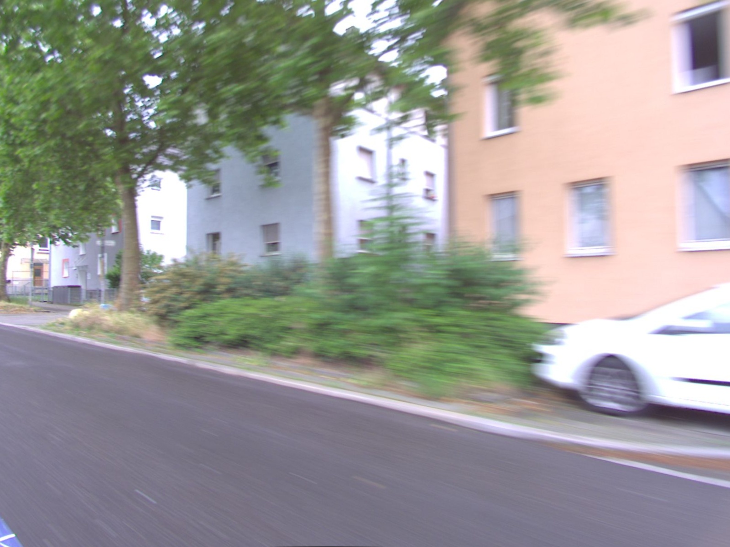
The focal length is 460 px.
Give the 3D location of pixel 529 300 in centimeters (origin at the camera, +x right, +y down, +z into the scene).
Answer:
(214, 34, 614)

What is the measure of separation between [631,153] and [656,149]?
0.42 meters

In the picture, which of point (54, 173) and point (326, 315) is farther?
point (54, 173)

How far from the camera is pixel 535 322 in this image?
247 inches

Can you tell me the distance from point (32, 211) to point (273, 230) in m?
8.40

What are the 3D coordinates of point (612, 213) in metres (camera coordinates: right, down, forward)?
(5.28, -1.24, 10.19)

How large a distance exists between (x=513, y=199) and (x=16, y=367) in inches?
437

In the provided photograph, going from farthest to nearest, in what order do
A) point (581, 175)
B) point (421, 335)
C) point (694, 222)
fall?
point (581, 175) > point (694, 222) > point (421, 335)

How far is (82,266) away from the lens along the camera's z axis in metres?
34.6

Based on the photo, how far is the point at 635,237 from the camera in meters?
9.70

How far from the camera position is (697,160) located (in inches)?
359

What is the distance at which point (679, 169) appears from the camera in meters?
9.30

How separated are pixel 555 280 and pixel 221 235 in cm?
1769

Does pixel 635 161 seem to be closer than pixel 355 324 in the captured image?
No

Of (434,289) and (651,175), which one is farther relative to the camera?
(651,175)

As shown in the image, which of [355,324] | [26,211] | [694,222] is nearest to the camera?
[355,324]

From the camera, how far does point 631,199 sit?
9.78m

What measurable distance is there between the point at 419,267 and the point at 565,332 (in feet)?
6.33

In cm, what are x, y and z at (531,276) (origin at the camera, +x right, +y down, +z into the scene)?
(219, 4, 623)

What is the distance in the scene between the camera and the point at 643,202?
31.6ft

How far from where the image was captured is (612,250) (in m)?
10.1

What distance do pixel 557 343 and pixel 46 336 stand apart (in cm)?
1257

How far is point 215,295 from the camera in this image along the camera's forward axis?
372 inches
